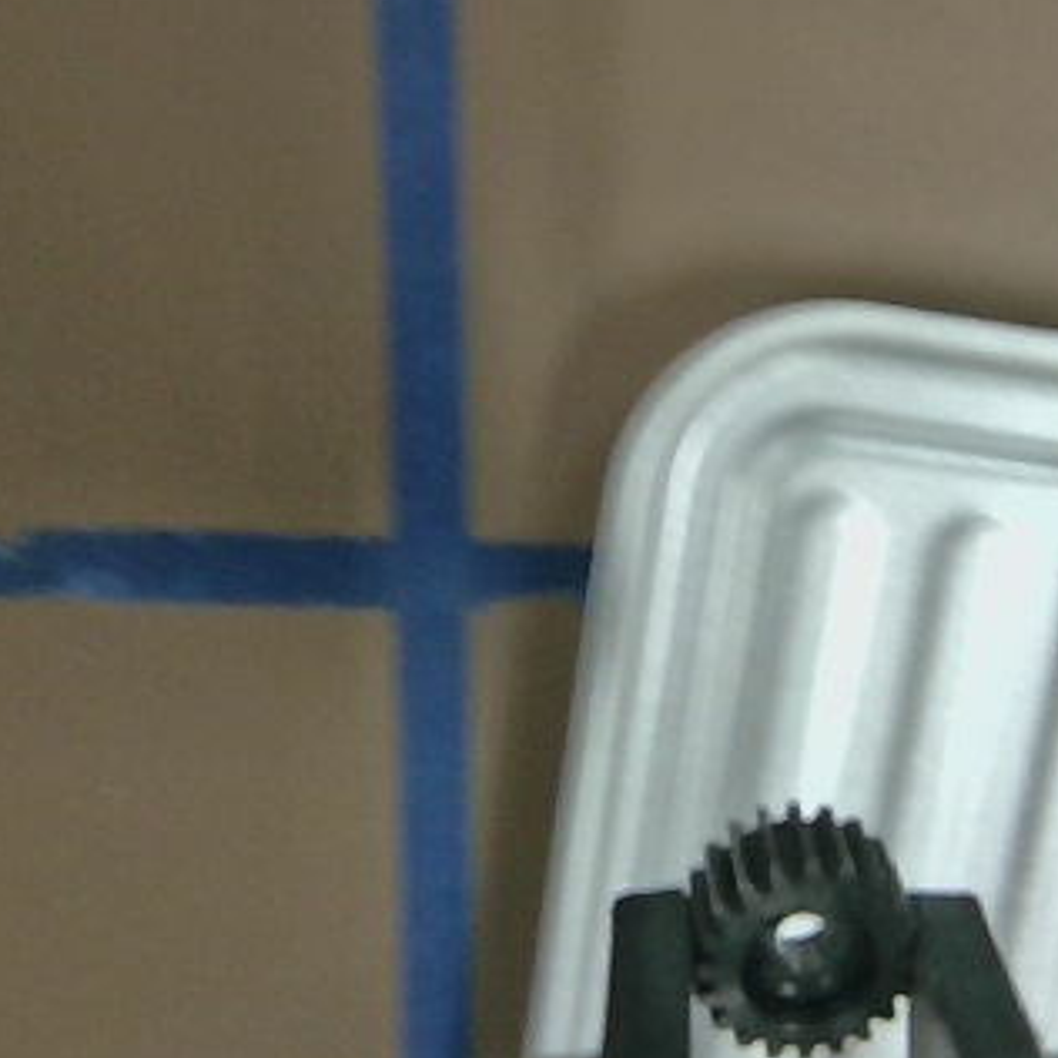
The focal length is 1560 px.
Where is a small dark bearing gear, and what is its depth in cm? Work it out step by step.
Pixel: (798, 905)
Edge pixels: (794, 808), (810, 1048)
Size in the image = √((810 - 794)² + (1048 - 808)²) = 241 px
Real size ≈ 2.2 cm
Distance from the camera = focal length × real size / size in the image = 1560 × 2.2 / 241 = 14.2 cm
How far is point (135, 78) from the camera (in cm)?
18.9
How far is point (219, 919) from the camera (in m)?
0.215
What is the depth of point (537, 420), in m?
0.202
